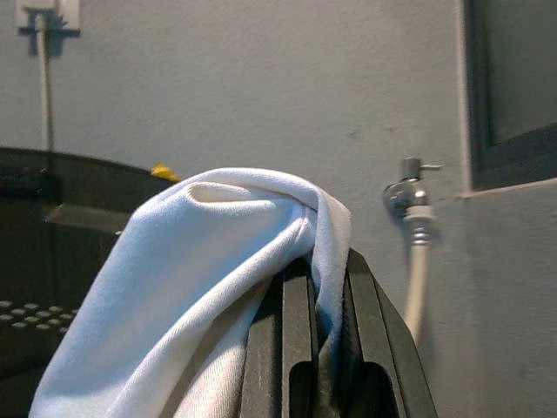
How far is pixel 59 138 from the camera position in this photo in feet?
1.611

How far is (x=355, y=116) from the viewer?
0.494 metres

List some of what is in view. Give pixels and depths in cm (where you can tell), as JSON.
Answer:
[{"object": "metal tap", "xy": [408, 196], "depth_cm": 46.6}, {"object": "grey wall", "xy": [262, 87], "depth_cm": 50.5}, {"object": "white hose", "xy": [417, 279], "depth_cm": 44.7}, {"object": "wall socket", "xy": [39, 13]}]

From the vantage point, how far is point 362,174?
48.5cm

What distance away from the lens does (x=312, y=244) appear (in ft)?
0.273

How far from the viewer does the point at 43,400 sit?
95 mm

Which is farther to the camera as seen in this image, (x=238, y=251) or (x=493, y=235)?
(x=493, y=235)

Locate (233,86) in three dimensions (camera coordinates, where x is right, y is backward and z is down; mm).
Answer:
(-65, -508, -171)

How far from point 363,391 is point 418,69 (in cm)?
52.1

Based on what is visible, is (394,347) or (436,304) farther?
(436,304)

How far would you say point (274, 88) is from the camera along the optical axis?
503 millimetres

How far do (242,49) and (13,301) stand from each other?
0.412 meters

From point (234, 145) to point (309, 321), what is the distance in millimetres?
448

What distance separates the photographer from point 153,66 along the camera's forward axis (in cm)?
51.1

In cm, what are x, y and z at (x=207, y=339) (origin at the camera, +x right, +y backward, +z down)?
(-1.6, -7.8, 3.0)

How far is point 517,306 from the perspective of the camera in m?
0.411

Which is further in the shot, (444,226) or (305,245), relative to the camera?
(444,226)

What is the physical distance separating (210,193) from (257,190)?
1.2 cm
